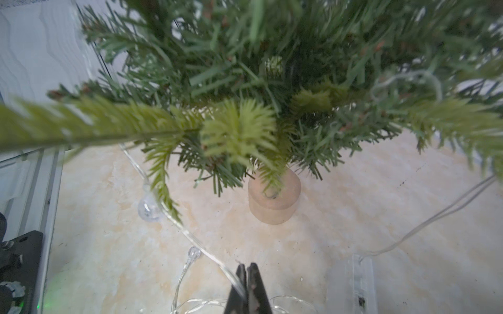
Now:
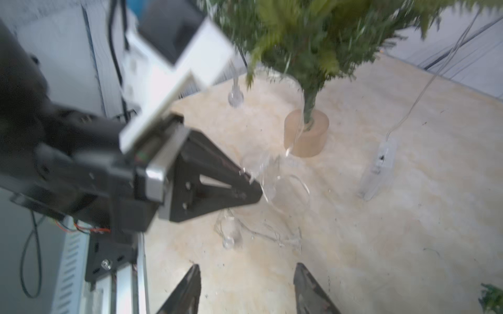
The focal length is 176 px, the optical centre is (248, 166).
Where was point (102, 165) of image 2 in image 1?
out of view
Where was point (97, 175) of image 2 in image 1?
moved
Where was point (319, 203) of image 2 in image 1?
[288, 300]
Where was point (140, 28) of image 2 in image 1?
moved
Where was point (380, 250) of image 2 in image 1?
out of view
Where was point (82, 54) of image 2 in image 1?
out of view
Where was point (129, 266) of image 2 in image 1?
out of view
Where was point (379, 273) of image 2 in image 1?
out of view
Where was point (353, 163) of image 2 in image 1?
[328, 236]
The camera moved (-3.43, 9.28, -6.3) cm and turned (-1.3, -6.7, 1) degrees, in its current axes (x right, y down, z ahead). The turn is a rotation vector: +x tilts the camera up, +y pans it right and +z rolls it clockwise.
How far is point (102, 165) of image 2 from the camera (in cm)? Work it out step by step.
Match in image 1: out of view, so can't triangulate
Depth ≈ 11.8 cm
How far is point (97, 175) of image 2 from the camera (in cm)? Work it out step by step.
Match in image 1: it moved, so can't triangulate
Depth ≈ 12.1 cm
